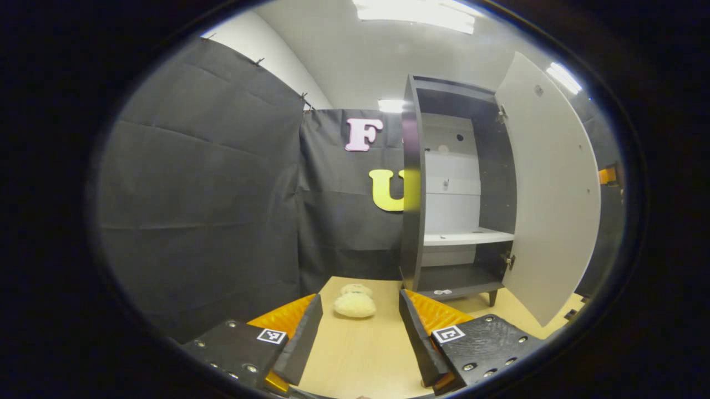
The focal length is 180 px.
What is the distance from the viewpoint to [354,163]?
125.6 cm

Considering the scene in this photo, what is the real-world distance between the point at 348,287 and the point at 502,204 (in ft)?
2.35

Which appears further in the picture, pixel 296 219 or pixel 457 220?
pixel 296 219

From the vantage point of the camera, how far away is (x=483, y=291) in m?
0.41

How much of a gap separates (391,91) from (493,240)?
312.8cm

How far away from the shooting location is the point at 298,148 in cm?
123.1

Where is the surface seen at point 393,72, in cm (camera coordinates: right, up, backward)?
(59.5, 222.2, -197.2)

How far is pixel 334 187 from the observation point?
1210 mm

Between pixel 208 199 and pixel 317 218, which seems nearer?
pixel 208 199

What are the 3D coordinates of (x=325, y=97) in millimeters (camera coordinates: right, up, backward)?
(-524, 2180, -2714)

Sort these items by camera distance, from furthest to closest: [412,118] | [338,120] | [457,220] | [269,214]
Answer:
[338,120] → [269,214] → [457,220] → [412,118]

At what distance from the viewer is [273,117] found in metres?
0.95

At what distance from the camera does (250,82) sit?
2.229 ft

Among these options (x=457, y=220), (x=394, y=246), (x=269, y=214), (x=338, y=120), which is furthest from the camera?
(x=338, y=120)

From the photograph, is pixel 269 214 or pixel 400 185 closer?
pixel 269 214

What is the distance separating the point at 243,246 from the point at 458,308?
100.4 cm

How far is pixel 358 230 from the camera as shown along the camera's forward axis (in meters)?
1.15

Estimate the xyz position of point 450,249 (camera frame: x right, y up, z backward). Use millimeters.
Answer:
(429, -244, -682)

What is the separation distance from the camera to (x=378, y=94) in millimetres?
2637

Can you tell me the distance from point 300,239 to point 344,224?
12.60 inches

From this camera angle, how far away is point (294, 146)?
47.07 inches

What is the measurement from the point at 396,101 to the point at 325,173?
2.61 m

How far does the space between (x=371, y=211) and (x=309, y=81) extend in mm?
2436
